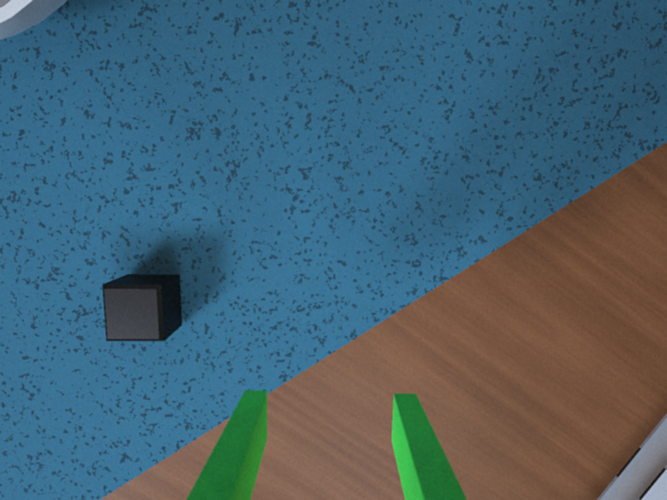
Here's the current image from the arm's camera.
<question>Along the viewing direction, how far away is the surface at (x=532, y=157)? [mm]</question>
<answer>Around 144 mm.</answer>
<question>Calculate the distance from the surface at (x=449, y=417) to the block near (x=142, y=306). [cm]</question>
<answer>Around 11.8 cm.</answer>
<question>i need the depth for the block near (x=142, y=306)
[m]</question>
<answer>Around 0.131 m.</answer>
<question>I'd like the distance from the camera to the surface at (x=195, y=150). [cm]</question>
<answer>Around 14.2 cm.</answer>
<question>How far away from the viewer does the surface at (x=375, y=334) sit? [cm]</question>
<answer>Around 15.3 cm.</answer>
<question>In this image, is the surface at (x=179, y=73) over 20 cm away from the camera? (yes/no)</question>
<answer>No.</answer>
